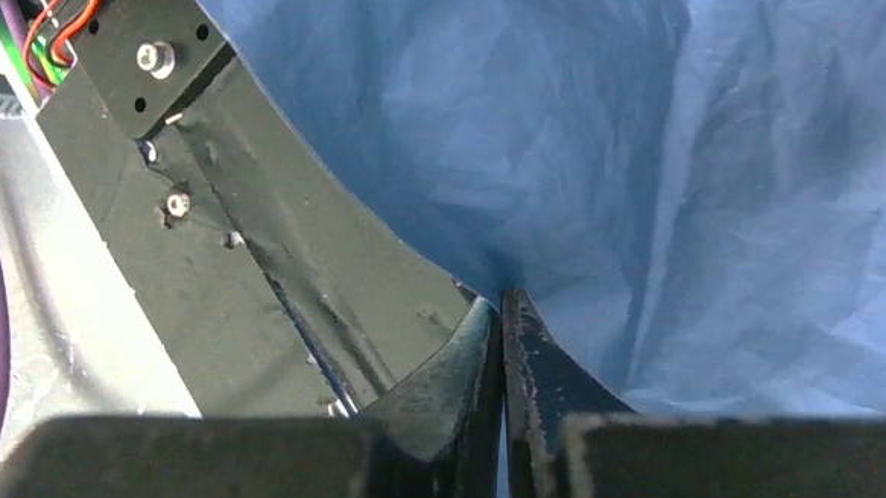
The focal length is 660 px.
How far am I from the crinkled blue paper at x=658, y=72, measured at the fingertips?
Distance from the claw tips to the crinkled blue paper at x=658, y=72 is estimated at 8.1 centimeters.

